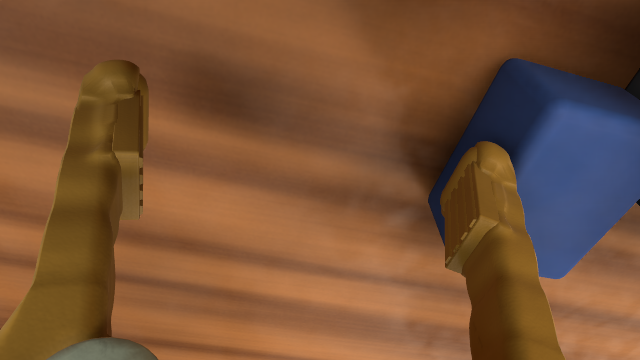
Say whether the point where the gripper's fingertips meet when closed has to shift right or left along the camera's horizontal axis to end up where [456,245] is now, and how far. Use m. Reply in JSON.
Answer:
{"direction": "right", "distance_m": 0.042}

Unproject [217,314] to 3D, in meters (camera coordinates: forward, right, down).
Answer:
(0.248, -0.062, 0.082)

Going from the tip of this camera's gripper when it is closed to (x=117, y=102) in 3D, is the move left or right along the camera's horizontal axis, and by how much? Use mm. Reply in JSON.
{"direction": "left", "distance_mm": 49}

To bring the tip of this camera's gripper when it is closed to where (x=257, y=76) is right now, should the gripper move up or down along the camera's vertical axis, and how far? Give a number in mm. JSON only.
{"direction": "up", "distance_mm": 27}

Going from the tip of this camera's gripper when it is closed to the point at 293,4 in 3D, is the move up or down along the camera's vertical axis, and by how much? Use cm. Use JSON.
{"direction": "up", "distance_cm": 4.8}

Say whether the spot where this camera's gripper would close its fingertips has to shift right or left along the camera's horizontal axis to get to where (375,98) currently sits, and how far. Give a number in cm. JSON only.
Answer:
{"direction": "right", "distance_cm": 2.6}

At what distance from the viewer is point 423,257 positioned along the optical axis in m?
0.222

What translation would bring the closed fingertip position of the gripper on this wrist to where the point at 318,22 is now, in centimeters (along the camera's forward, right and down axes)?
(1.0, 0.3, -4.3)

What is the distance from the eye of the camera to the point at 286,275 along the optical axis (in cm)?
22.8

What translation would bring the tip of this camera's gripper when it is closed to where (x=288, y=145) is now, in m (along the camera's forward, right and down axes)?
(0.041, -0.010, -0.002)

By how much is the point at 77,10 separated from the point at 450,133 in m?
0.149

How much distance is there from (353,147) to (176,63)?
7.9 cm

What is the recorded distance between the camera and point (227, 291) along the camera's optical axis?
235 millimetres

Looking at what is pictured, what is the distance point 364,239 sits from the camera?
0.212 m

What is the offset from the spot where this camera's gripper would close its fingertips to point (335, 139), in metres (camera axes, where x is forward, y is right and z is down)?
(0.040, 0.010, -0.004)

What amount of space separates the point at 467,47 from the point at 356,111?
0.157 ft

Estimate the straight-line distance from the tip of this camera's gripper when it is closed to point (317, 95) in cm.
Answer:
3.4

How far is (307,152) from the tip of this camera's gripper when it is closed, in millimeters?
43

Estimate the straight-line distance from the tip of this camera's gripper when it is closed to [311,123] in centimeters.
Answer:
3.6

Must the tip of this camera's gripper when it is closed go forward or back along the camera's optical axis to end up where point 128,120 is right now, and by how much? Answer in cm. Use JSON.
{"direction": "back", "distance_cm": 3.5}
